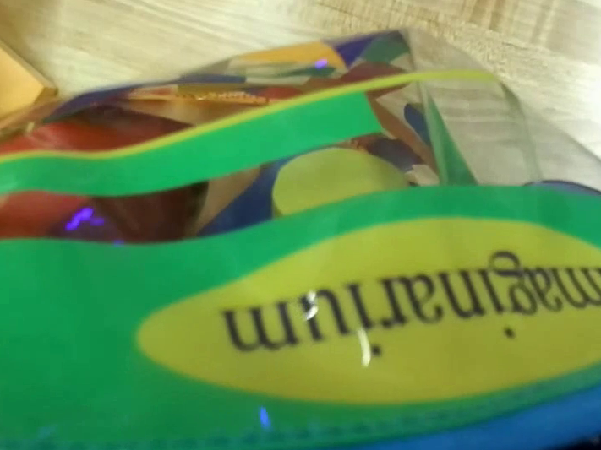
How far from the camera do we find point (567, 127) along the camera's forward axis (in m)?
0.330

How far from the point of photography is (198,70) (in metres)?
0.325

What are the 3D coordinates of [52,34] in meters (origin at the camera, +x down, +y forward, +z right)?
(-0.103, 0.321, -0.134)

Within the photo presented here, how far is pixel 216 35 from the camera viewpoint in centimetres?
32.2

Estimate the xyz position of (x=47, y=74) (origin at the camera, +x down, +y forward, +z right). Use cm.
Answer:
(-8.2, 32.4, -13.8)

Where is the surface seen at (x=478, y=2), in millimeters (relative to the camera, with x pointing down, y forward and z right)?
(-113, 319, 89)

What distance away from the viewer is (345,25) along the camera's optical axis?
1.054ft

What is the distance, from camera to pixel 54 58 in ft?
1.059

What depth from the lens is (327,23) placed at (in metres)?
0.321

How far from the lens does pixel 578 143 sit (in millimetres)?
331

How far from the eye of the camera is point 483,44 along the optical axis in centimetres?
32.3

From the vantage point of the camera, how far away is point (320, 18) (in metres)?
0.320
